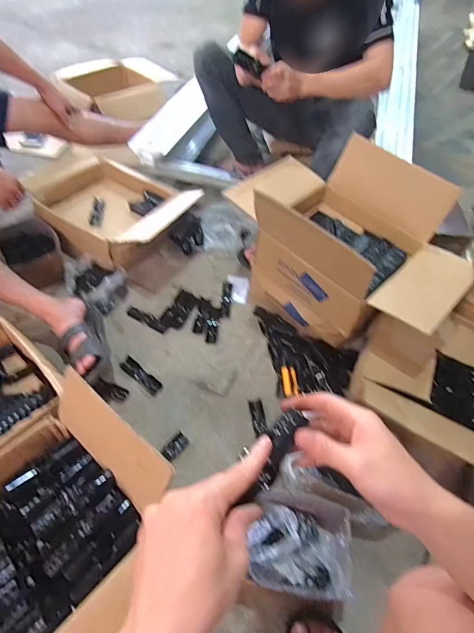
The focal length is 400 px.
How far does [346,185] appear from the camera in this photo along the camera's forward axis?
1038 mm

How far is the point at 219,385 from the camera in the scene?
0.97 meters

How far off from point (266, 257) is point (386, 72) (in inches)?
22.90

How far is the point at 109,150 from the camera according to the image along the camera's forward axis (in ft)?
4.78

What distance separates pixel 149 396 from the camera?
36.90 inches

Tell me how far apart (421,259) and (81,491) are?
856 mm

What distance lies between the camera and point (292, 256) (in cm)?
91.3

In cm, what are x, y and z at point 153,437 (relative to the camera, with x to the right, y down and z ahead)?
(-18.3, 26.4, 87.5)

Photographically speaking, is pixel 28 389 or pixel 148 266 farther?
pixel 148 266

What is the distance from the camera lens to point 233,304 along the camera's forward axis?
1137 millimetres

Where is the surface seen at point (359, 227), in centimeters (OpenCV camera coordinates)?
(31.3, -22.7, 101.7)

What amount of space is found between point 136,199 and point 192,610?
1.17 meters

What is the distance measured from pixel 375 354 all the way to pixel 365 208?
0.38 meters

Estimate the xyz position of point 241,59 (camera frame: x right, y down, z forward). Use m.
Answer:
(0.010, -0.613, 0.952)

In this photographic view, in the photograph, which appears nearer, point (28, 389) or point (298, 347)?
point (28, 389)

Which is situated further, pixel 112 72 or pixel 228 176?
pixel 112 72

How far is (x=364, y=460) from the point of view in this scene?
34.9cm

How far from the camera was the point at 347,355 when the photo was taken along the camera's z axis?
0.99m

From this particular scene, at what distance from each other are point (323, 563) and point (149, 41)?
2666 millimetres

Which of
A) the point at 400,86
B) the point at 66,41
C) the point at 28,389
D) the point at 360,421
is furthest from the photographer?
the point at 66,41

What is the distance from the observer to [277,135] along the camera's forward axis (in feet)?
4.58

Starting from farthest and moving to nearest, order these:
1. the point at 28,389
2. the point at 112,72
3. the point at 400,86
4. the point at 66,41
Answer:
the point at 66,41 → the point at 112,72 → the point at 400,86 → the point at 28,389

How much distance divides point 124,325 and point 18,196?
468 millimetres
